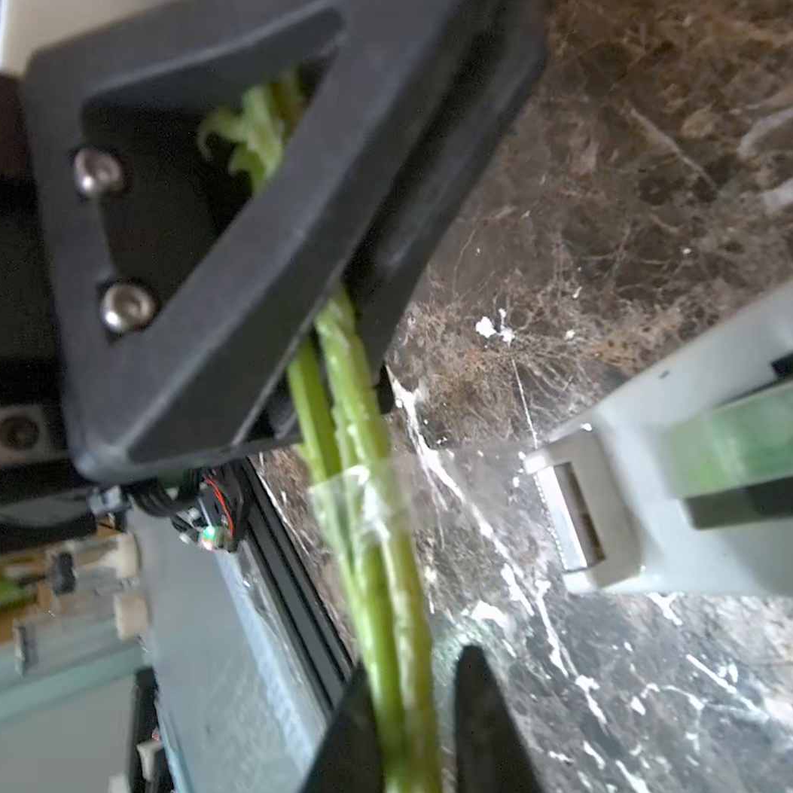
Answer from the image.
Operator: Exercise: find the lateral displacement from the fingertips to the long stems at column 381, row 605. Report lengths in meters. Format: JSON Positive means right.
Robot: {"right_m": -0.006}
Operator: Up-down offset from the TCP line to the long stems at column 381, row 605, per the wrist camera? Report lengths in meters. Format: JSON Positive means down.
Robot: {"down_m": -0.027}
